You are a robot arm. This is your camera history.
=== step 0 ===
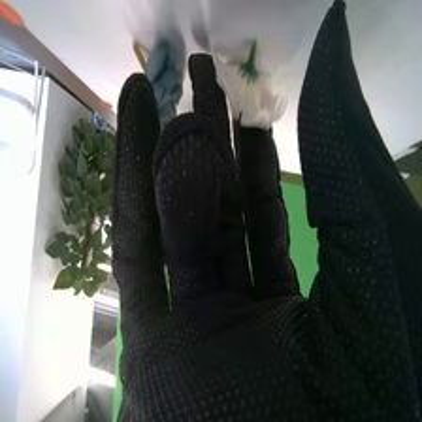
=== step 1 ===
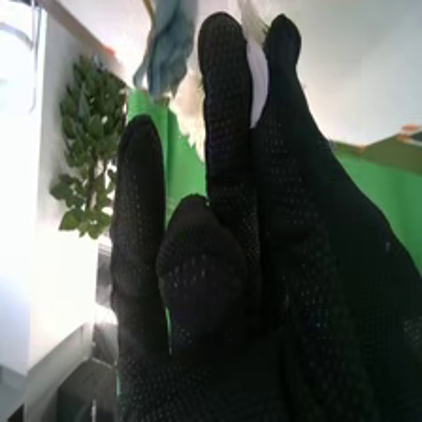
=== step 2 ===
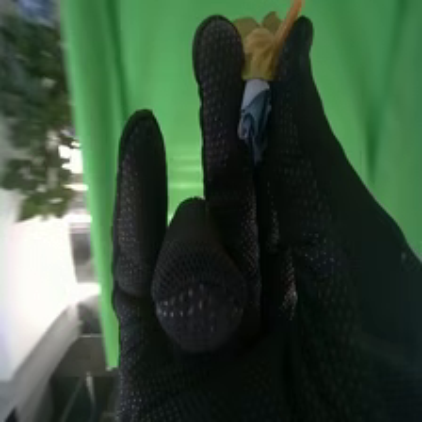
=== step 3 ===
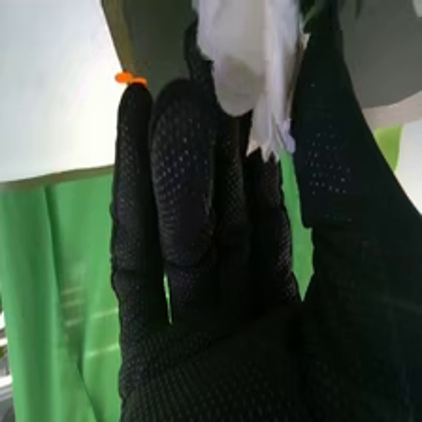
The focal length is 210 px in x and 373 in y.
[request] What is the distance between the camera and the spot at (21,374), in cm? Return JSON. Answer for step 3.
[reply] {"result_cm": 104.3}
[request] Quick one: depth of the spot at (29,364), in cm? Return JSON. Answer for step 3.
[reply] {"result_cm": 105.1}
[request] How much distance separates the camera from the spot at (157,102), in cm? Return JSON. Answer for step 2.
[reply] {"result_cm": 107.4}
